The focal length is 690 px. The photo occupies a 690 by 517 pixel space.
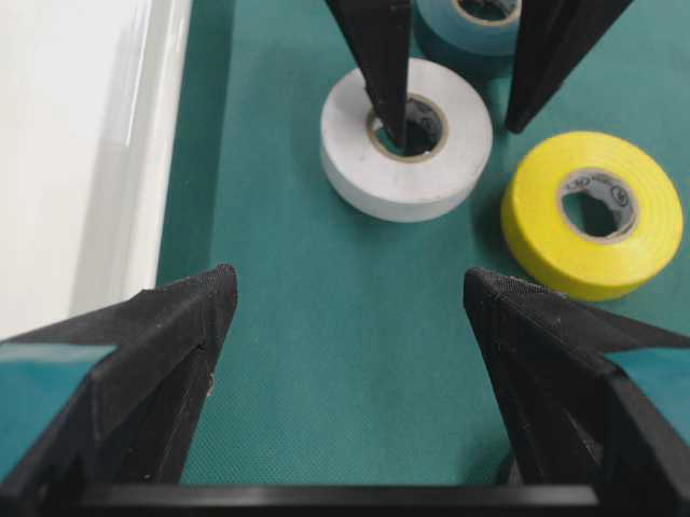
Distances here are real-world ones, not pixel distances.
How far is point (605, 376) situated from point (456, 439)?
18.2 centimetres

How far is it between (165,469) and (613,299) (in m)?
0.227

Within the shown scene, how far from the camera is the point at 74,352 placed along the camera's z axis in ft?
0.336

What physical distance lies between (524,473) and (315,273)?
169 mm

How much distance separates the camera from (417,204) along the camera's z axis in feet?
0.908

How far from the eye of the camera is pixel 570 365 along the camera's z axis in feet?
0.340

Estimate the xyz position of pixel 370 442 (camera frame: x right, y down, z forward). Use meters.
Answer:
(0.014, 0.072, 0.263)

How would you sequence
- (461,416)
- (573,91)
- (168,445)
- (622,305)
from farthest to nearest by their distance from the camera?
(573,91) → (622,305) → (461,416) → (168,445)

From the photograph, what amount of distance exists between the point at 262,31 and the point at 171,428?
0.251 metres

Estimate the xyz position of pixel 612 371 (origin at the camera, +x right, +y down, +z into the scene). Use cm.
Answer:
(3.8, 1.6, 9.4)

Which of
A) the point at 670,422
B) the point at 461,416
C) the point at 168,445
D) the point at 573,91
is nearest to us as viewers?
the point at 670,422

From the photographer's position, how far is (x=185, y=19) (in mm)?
291

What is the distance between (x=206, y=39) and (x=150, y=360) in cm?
25.5

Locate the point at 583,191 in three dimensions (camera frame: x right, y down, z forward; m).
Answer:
(0.114, -0.029, 0.311)

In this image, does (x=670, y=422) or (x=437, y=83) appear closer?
(x=670, y=422)

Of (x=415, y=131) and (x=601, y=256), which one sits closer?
(x=601, y=256)

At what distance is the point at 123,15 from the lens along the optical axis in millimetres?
334

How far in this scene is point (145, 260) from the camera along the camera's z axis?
245 mm

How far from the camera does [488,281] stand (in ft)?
0.486

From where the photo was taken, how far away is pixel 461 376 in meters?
0.276

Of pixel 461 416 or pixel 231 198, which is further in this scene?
pixel 231 198

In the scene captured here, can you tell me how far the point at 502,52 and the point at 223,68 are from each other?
0.430 feet

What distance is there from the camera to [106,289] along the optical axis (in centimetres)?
27.8
